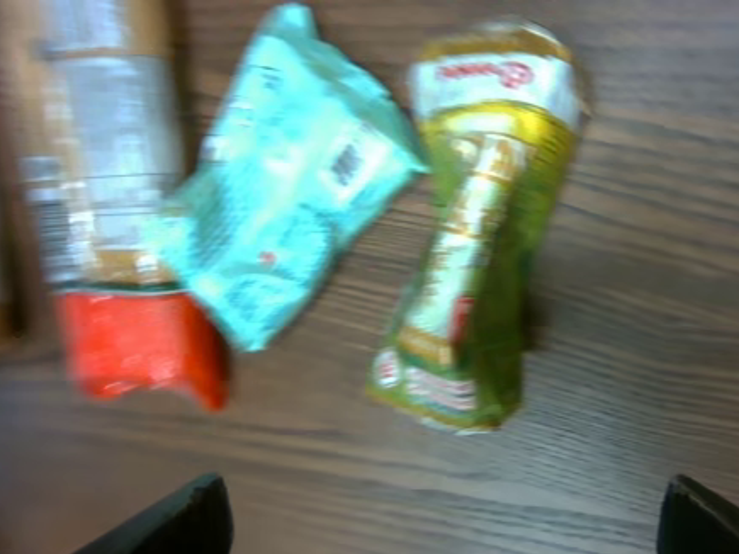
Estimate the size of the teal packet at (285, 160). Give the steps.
True size ≈ 11.2 cm
Edges: (180, 278), (365, 72)
Apparent size = √((365 - 180)² + (278 - 72)²) = 277 px
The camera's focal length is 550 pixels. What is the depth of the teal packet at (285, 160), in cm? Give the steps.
Depth = focal length × true size / apparent size = 550 × 11.2 / 277 = 22.2 cm
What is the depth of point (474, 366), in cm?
17.8
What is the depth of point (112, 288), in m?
0.26
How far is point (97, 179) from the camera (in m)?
0.24
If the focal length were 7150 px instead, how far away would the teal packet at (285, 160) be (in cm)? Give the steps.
Depth = focal length × true size / apparent size = 7150 × 11.2 / 277 = 289.1 cm
